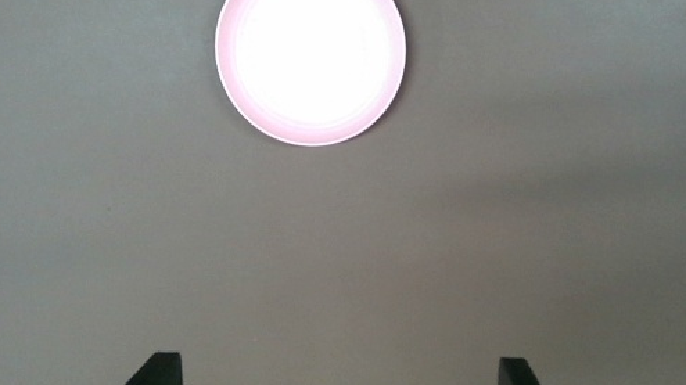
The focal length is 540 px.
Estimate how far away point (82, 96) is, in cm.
59.1
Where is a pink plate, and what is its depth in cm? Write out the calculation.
Location: (311, 47)
Edge pixels: (214, 48), (406, 48)
Apparent span = 406 - 214 = 192 px
Real span ≈ 19.9 cm
Distance from the camera = focal length × real span / apparent span = 540 × 19.9 / 192 = 56.0 cm
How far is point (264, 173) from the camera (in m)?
0.610
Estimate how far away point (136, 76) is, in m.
0.586
